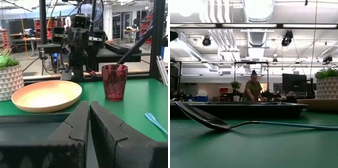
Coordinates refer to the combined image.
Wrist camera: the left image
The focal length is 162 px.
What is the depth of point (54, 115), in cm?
45.4
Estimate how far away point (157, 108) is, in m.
0.494
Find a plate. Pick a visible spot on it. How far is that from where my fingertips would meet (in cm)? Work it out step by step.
Where the fingertips would meet: pixel (89, 108), depth ≈ 11.0 cm
Plate: pixel (47, 94), depth ≈ 64.2 cm
Ahead = object depth − fingertip depth = 64.2 − 11.0 = 53.2 cm
Right of the fingertips ≈ -11.8 cm
Down from the fingertips ≈ 3.8 cm
Distance = √(ahead² + right² + down²) = √(53.2² + (-11.8)² + 3.8²) = 54.6 cm
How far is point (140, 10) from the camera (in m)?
4.996
